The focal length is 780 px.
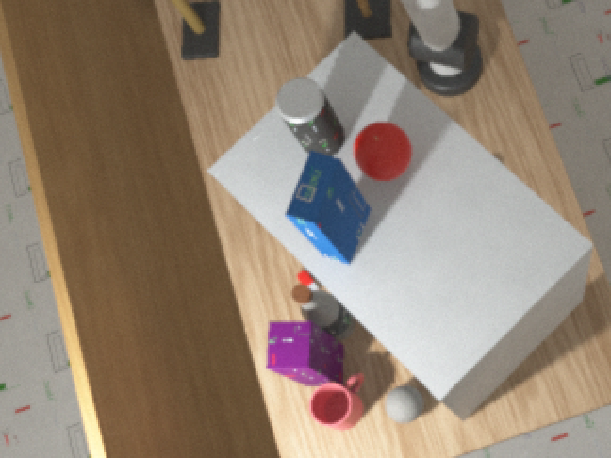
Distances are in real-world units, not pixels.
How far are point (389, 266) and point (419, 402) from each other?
316 millimetres

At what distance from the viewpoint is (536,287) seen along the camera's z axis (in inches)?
40.99

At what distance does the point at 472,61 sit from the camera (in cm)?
147.4

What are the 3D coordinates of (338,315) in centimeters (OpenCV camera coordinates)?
(5.5, 14.5, 133.2)

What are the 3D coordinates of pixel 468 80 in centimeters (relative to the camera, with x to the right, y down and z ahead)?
(30.7, -28.1, 149.1)

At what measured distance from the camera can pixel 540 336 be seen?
4.158 feet

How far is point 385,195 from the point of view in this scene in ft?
3.776

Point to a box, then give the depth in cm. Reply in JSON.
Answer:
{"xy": [304, 353], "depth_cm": 122.8}

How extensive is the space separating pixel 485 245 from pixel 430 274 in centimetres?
8.7

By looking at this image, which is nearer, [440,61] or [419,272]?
[419,272]

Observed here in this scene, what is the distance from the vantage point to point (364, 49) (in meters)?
1.237

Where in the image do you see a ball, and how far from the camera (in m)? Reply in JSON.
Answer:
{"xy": [404, 404], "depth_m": 1.295}

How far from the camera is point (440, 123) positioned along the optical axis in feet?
3.815

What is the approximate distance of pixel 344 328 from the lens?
1.385 meters

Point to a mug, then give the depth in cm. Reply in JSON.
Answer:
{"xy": [336, 404], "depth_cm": 139.3}

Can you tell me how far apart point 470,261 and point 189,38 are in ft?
2.871

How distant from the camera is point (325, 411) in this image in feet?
4.575

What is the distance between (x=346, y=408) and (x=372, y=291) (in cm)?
36.1
